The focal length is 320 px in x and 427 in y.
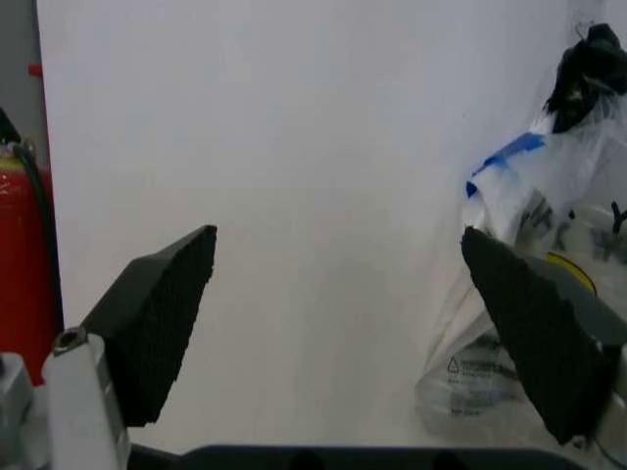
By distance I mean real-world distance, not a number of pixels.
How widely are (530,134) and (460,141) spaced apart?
0.081 m

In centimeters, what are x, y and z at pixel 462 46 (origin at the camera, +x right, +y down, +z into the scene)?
(20.3, -19.4, 42.6)

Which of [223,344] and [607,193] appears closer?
[607,193]

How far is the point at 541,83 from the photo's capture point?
422 millimetres

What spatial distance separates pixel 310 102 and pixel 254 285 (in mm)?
233

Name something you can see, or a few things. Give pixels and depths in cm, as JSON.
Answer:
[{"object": "bin", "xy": [339, 236], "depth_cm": 48.8}]

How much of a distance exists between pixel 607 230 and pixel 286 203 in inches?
16.86

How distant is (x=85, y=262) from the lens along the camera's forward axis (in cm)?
55.3

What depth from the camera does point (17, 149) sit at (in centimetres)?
55.0

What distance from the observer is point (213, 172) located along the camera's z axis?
49.7cm

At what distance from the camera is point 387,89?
0.446 meters

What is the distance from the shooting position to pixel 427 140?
17.74 inches

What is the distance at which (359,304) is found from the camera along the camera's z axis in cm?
50.1

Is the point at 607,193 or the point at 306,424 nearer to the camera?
the point at 607,193

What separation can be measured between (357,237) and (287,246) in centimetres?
10.9

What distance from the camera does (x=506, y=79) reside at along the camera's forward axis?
1.397 feet

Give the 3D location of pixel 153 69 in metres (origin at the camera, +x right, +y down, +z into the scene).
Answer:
(-0.244, -0.195, 0.483)
